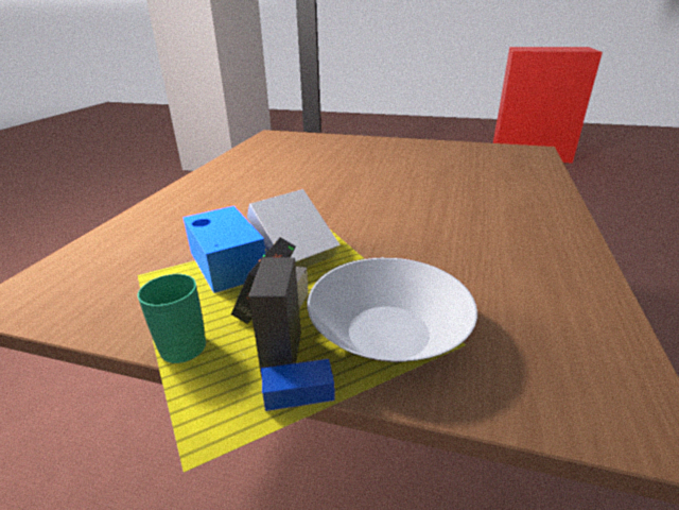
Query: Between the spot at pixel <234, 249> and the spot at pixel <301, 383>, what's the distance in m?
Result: 0.255
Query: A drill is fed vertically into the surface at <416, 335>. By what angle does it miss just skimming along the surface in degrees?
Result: 90
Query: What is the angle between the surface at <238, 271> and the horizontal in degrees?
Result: 90
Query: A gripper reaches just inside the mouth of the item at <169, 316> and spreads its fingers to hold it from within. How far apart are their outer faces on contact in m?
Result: 0.062
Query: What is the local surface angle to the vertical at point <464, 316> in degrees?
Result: 44
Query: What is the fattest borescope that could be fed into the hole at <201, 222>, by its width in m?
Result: 0.031
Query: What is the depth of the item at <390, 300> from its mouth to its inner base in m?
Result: 0.050
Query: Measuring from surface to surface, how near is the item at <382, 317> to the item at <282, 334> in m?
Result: 0.012
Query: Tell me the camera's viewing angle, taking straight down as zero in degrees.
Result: 60
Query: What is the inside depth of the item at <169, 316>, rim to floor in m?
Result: 0.088
